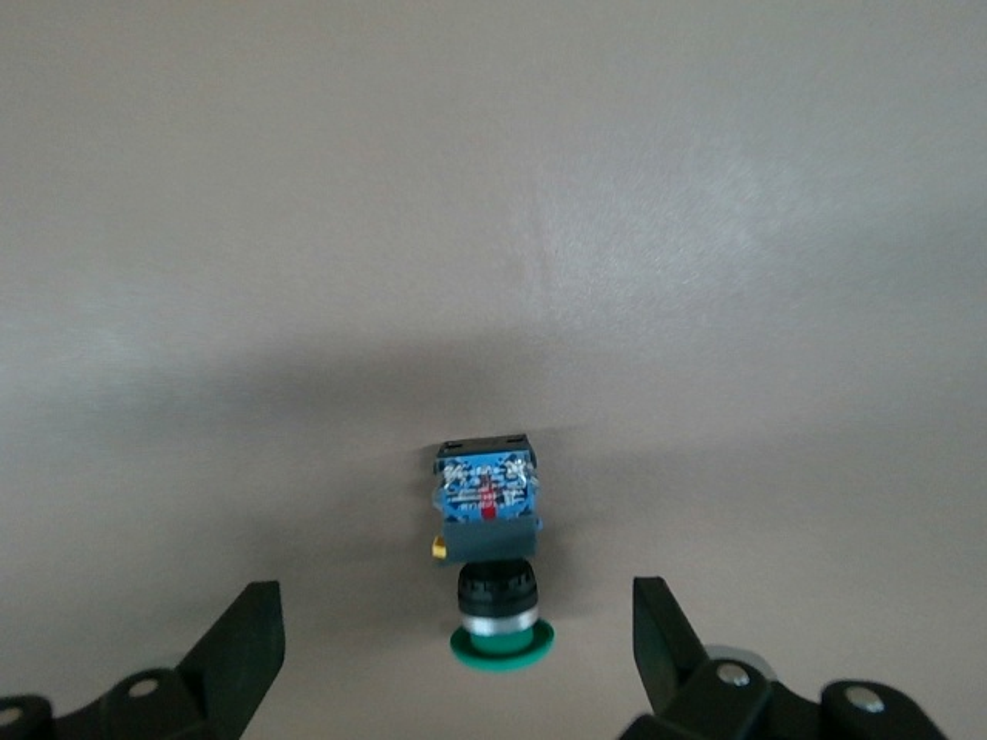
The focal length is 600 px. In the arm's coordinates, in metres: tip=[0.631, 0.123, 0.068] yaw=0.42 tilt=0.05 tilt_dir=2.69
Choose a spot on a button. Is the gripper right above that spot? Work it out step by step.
Button: at (489, 543)
Going straight down, the gripper lands at: (469, 534)
Offset right in the picture: about 0.007 m
Offset up in the picture: about -0.004 m
Picture right, in the arm's axes = (cos(yaw), sin(yaw)) = (cos(0.42), sin(0.42)) = (0.913, 0.408)
Picture up, in the arm's axes = (-sin(yaw), cos(yaw)) = (-0.408, 0.913)
Move = offset right * picture right + offset up * picture up = 0.007 * (0.913, 0.408) + (-0.004) * (-0.408, 0.913) = (0.008, -0.001) m
Target = tip + move = (0.631, 0.123) + (0.008, -0.001) = (0.639, 0.122) m
Distance to move = sqrt(0.008^2 + (-0.001)^2) = 0.008 m
Lined up (within 0.02 m)? 0.008 < 0.02, so yes
